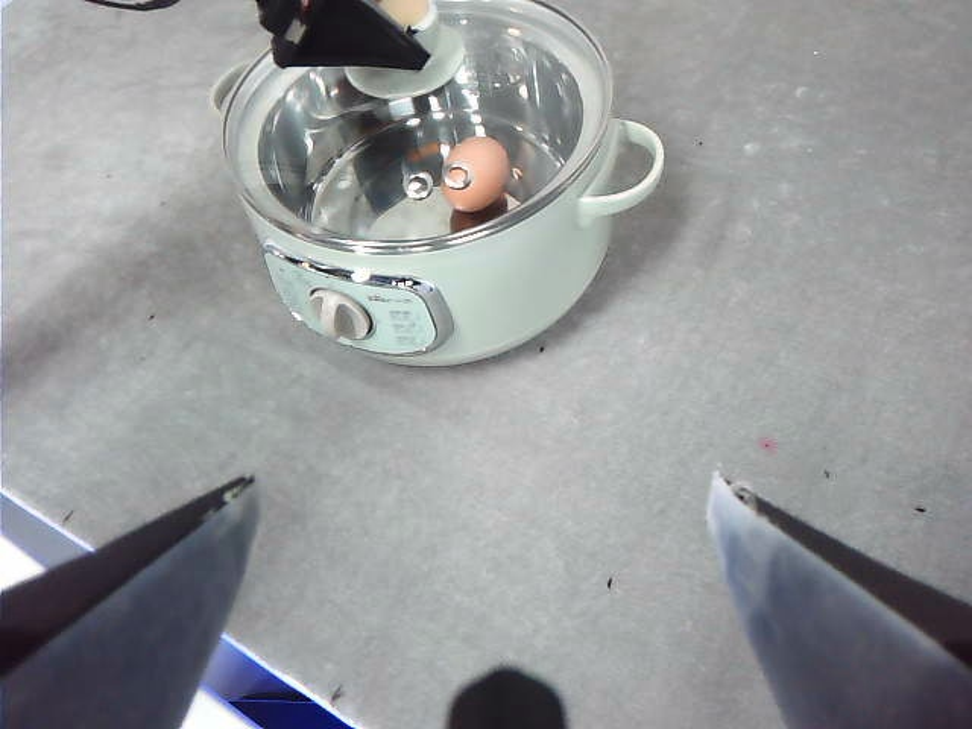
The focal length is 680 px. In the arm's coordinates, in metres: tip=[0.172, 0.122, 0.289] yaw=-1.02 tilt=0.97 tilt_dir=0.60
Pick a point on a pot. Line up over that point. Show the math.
Pot: pixel (456, 304)
Where the gripper would land: (530, 708)
Gap right in the picture ~ -0.037 m
Gap up in the picture ~ 0.198 m
Picture right, in the arm's axes = (cos(yaw), sin(yaw)) = (cos(-1.02), sin(-1.02)) = (0.523, -0.852)
Picture up, in the arm's axes = (-sin(yaw), cos(yaw)) = (0.852, 0.523)
Move = gap right * picture right + gap up * picture up = -0.037 * (0.523, -0.852) + 0.198 * (0.852, 0.523) = (0.149, 0.135) m
New position = tip + move = (0.172, 0.122) + (0.149, 0.135) = (0.321, 0.257) m
Distance to move = sqrt(0.149**2 + 0.135**2) = 0.201 m
Already lined up (within 0.02 m)? 0.201 >= 0.02, so no
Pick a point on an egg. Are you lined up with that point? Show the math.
Egg: pixel (480, 172)
Where the gripper would land: (530, 708)
Gap right in the picture ~ -0.023 m
Gap up in the picture ~ 0.289 m
Picture right, in the arm's axes = (cos(yaw), sin(yaw)) = (cos(-1.02), sin(-1.02)) = (0.523, -0.852)
Picture up, in the arm's axes = (-sin(yaw), cos(yaw)) = (0.852, 0.523)
Move = gap right * picture right + gap up * picture up = -0.023 * (0.523, -0.852) + 0.289 * (0.852, 0.523) = (0.234, 0.171) m
New position = tip + move = (0.172, 0.122) + (0.234, 0.171) = (0.406, 0.293) m
Distance to move = sqrt(0.234**2 + 0.171**2) = 0.290 m
Lined up (within 0.02 m)? 0.290 >= 0.02, so no
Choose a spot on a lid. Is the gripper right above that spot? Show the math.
Lid: pixel (348, 152)
Where the gripper would land: (530, 708)
Gap right in the picture ~ -0.122 m
Gap up in the picture ~ 0.346 m
Picture right, in the arm's axes = (cos(yaw), sin(yaw)) = (cos(-1.02), sin(-1.02)) = (0.523, -0.852)
Picture up, in the arm's axes = (-sin(yaw), cos(yaw)) = (0.852, 0.523)
Move = gap right * picture right + gap up * picture up = -0.122 * (0.523, -0.852) + 0.346 * (0.852, 0.523) = (0.231, 0.285) m
New position = tip + move = (0.172, 0.122) + (0.231, 0.285) = (0.403, 0.407) m
Distance to move = sqrt(0.231**2 + 0.285**2) = 0.367 m
Lined up (within 0.02 m)? 0.367 >= 0.02, so no
